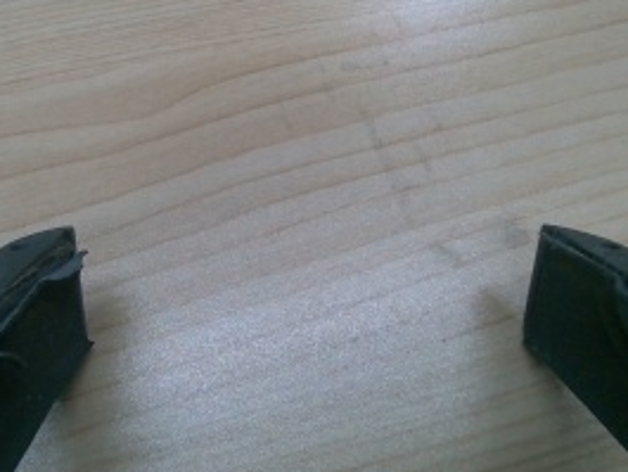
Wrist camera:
the spot at column 527, row 171 depth: 12.6 cm.
the spot at column 546, row 143 depth: 13.0 cm.
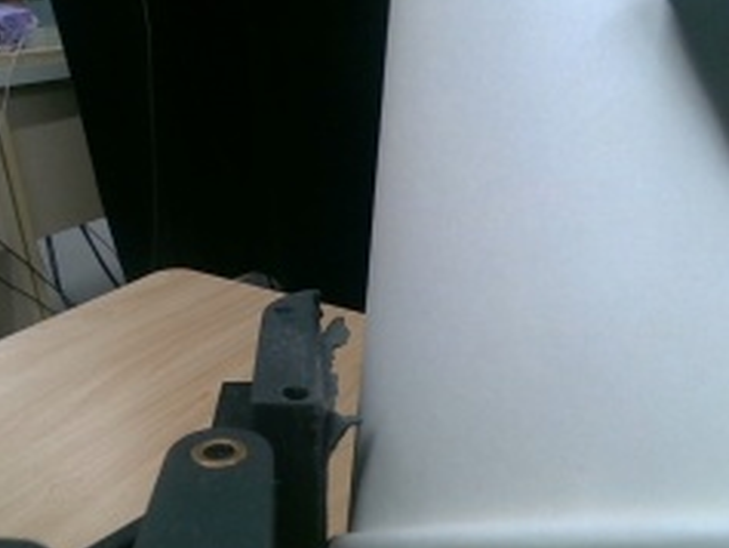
the spot at column 124, row 349 depth: 43.4 cm.
the spot at column 502, row 451 depth: 6.8 cm.
